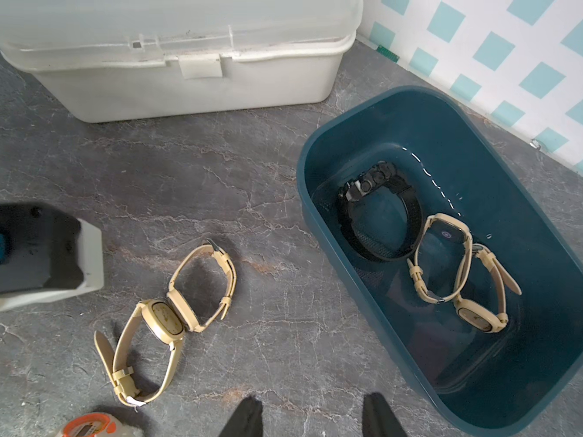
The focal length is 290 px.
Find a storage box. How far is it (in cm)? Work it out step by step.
Location: (146, 58)
Edge pixels: (8, 61), (339, 61)
Size in pixels = 339 - 8 = 331 px
Physical size ≈ 24.6 cm
Depth = focal length × physical size / size in pixels = 290 × 24.6 / 331 = 21.6 cm
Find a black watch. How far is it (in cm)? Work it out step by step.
Location: (384, 175)
Edge pixels: (357, 178), (406, 255)
Size in pixels = √((406 - 357)² + (255 - 178)²) = 91 px
Physical size ≈ 8.3 cm
Depth = focal length × physical size / size in pixels = 290 × 8.3 / 91 = 26.5 cm
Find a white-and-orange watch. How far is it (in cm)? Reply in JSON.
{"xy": [91, 434], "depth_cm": 19.4}
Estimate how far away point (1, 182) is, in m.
0.248
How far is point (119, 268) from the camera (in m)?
0.245
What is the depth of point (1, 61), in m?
0.276
